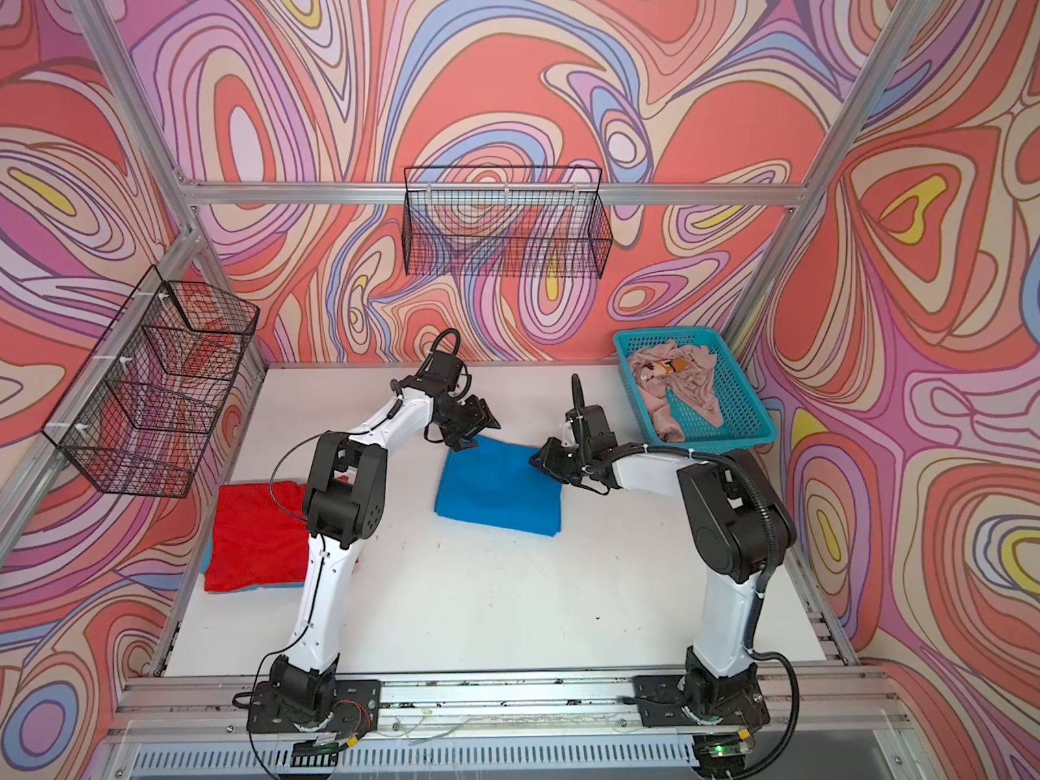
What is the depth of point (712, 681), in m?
0.65
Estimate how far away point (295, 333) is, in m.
1.21
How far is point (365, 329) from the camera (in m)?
1.20
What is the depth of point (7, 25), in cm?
58.2
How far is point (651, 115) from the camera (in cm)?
85.8
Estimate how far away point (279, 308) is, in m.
1.14
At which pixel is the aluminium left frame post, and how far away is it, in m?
(36, 476), 0.585 m
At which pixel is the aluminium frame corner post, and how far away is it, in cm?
(904, 18), 72.0 cm
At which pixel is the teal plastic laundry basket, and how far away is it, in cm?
(691, 392), 117.5 cm
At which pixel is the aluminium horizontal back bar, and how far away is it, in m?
(193, 194), 0.907 m
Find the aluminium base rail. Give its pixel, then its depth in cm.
(428, 727), 73.8 cm
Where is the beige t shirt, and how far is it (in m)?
(688, 372), 1.178 m
